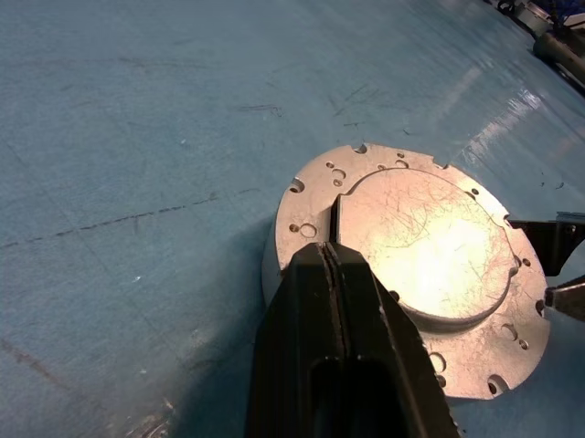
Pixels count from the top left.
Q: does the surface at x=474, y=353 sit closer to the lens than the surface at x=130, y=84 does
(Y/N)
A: Y
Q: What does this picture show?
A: A round, silvery metal part with holes around its rim sits on a scuffed blue surface, with dark gripper fingers close to it.
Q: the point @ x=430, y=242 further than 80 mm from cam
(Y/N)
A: Y
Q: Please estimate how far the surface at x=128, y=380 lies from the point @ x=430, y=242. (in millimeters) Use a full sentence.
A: The distance from the surface at x=128, y=380 to the point @ x=430, y=242 is 101 mm.
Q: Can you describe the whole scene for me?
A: A round metal part with a raised, shiny disc on top and holes around its flange rests on a worn blue surface marked with scratches and dark streaks. Black gripper fingers reach in from the bottom and the right side. Some dark items are partly visible in the top right corner.
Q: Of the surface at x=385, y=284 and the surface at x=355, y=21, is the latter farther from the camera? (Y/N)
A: Y
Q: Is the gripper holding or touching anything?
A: Its fingers are around the round metal part, but it isn't clear whether they are touching it.
